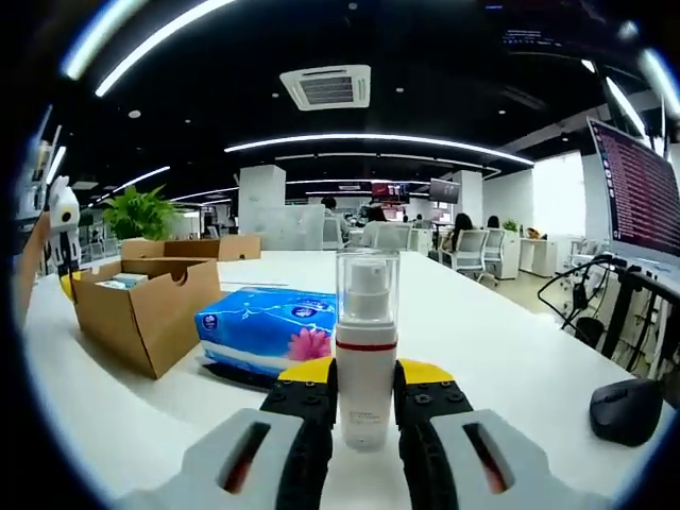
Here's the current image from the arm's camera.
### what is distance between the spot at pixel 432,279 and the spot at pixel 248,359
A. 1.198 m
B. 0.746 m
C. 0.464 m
C

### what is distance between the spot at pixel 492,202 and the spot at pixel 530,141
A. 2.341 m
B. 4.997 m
A

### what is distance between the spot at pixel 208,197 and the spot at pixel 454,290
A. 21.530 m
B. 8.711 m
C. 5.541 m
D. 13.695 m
C

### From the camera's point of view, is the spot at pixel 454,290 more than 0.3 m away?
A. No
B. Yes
B

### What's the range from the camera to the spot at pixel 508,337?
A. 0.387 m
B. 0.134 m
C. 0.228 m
C

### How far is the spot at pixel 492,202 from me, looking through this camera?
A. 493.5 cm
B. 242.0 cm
A

